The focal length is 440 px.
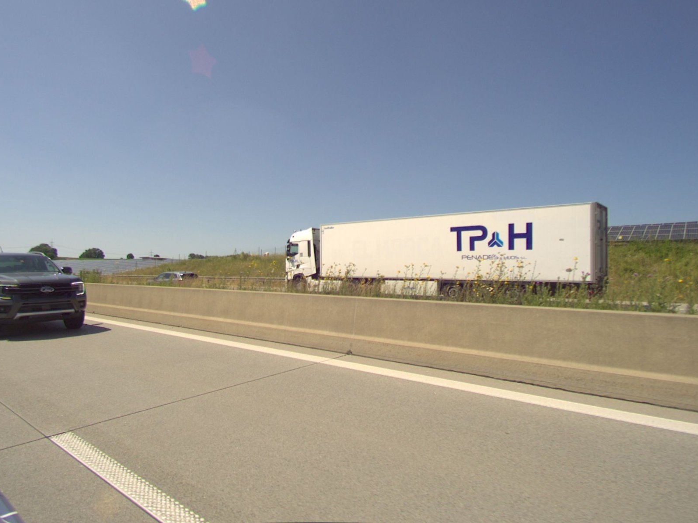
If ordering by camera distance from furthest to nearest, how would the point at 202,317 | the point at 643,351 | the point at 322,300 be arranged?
the point at 202,317 → the point at 322,300 → the point at 643,351

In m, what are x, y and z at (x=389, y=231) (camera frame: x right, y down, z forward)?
(2.02, -1.47, 22.04)

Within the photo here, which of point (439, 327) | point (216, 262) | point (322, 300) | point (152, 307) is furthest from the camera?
point (216, 262)

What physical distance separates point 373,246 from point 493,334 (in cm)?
1692

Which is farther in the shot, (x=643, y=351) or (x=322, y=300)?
(x=322, y=300)

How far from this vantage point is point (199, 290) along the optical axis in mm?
9846

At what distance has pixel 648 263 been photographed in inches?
610

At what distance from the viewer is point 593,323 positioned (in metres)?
5.11

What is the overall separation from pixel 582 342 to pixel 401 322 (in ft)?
7.74

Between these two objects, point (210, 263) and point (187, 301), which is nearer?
point (187, 301)

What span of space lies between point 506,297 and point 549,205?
503 inches

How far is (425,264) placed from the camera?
7.11 meters

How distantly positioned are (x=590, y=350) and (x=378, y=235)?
57.4 ft

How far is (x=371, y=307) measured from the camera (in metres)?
6.92

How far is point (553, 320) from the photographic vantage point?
537 centimetres

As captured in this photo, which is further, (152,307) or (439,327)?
(152,307)

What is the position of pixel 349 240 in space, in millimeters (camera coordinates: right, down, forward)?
(11, -1210, 25501)

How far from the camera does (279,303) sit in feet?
26.9

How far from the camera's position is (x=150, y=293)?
36.6 ft

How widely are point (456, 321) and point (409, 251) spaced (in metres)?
15.4

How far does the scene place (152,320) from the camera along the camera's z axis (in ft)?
35.3

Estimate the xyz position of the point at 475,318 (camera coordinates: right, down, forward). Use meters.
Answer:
(1.67, 0.74, 5.92)

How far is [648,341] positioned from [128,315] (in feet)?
37.7
